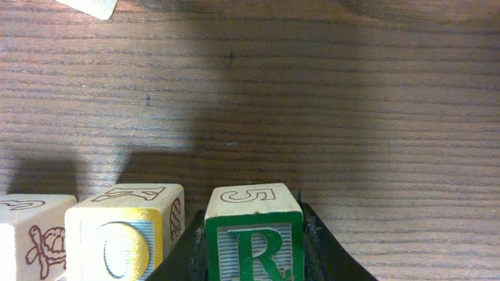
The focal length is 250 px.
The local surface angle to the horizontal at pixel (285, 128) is 0 deg.
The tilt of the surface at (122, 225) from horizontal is 5 deg.
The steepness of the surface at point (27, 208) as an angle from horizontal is 89 deg.
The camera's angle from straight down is 4 deg.
